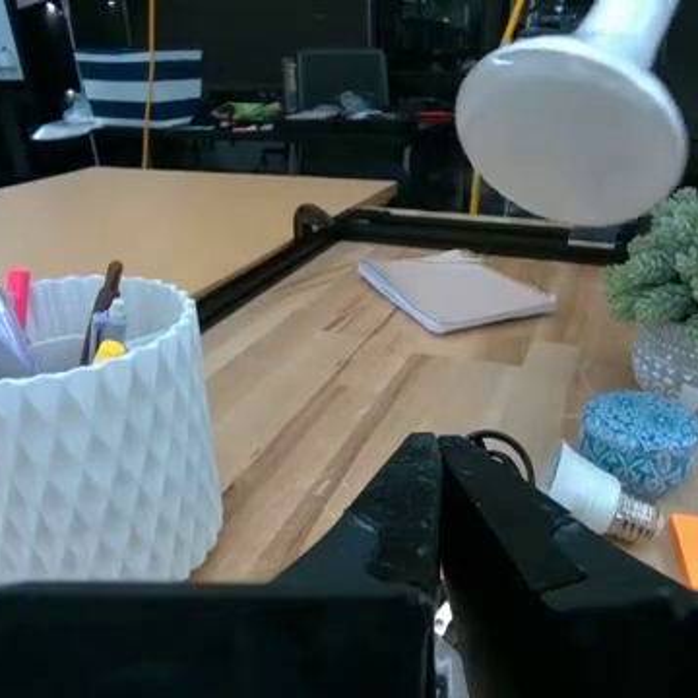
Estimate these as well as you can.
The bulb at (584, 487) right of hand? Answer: Yes
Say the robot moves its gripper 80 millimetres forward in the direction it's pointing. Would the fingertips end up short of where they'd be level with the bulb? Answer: Yes
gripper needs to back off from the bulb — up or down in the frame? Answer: Up
